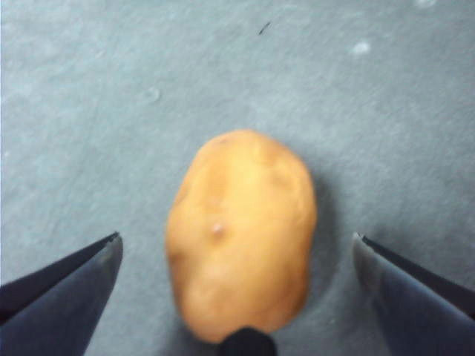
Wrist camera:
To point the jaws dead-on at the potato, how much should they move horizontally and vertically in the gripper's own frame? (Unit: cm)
Left by 0.1 cm; up by 0.9 cm
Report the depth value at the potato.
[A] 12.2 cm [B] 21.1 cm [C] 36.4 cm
A
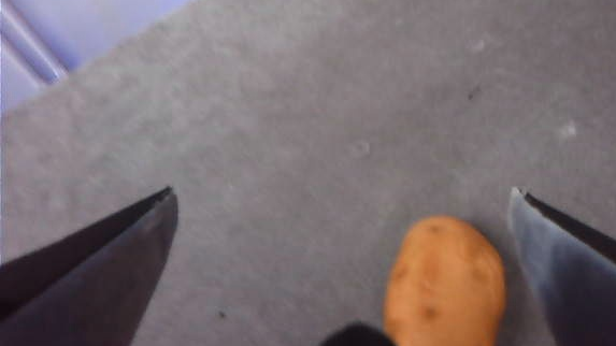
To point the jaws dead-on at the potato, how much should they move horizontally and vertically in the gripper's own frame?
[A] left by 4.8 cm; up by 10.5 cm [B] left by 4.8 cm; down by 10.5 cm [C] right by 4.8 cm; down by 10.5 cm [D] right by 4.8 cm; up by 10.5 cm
C
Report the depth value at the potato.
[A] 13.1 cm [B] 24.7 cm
B
